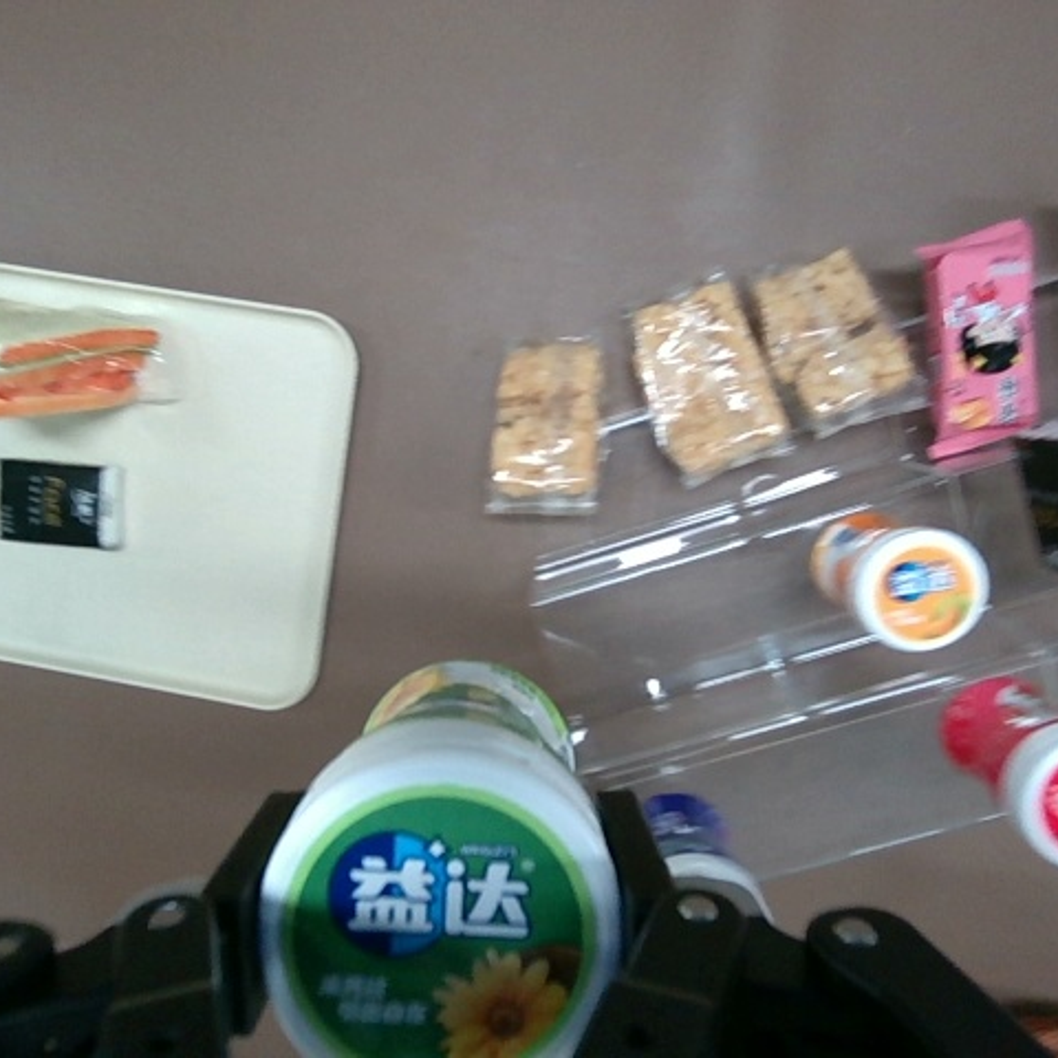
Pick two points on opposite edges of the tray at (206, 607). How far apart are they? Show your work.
Actual size ≈ 26.8 cm
Opposite edges: (30, 664), (89, 278)
Size in the image = √((89 − 30)² + (664 − 278)²) = 390 px
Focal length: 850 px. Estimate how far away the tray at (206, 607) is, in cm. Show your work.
Depth = focal length × actual size / size in the image = 850 × 26.8 / 390 = 58.4 cm
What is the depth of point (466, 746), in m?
0.127
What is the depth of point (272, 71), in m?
0.533
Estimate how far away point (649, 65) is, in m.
0.517
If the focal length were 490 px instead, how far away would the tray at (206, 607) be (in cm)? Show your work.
Depth = focal length × actual size / size in the image = 490 × 26.8 / 390 = 33.7 cm
